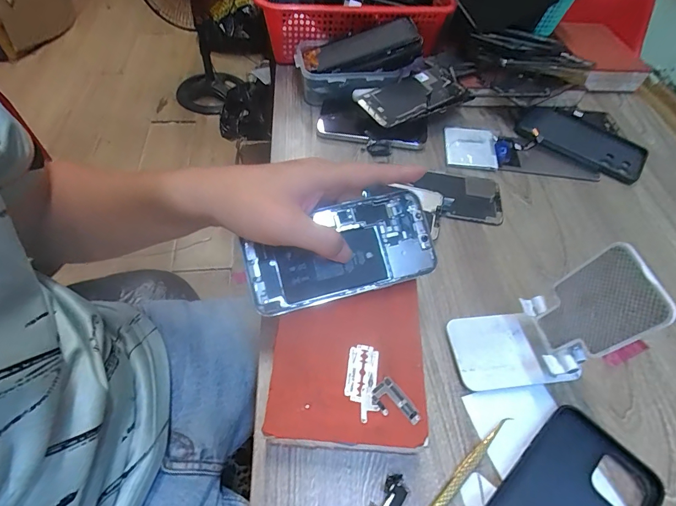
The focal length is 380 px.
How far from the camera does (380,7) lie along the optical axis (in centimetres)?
52.4

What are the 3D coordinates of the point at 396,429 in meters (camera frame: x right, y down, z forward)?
(0.040, 0.123, 0.261)

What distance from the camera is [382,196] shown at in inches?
12.91

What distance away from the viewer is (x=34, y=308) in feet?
0.883

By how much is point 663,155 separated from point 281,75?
0.550 m

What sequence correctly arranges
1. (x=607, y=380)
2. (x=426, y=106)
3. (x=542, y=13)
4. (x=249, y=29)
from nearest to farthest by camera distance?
1. (x=607, y=380)
2. (x=426, y=106)
3. (x=542, y=13)
4. (x=249, y=29)

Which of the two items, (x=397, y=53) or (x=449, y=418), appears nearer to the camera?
(x=449, y=418)

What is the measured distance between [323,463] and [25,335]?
0.227m

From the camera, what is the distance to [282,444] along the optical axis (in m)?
0.284

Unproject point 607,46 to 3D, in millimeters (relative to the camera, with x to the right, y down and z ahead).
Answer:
(509, -390, 711)

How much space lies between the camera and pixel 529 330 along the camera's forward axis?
1.127 ft

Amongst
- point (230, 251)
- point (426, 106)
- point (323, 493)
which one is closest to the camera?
point (323, 493)

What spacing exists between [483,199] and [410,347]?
234 mm

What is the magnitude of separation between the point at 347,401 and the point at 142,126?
179.1cm

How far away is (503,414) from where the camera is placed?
30.3cm

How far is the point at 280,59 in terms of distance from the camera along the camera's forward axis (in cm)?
58.5

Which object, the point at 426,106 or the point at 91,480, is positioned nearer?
the point at 91,480

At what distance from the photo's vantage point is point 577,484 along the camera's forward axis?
279 mm

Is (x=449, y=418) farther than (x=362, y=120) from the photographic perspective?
No

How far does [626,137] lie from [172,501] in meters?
0.712

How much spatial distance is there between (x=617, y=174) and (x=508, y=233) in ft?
0.642

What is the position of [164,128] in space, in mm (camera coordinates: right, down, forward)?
(-783, -562, 1698)

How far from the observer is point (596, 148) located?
0.506 meters
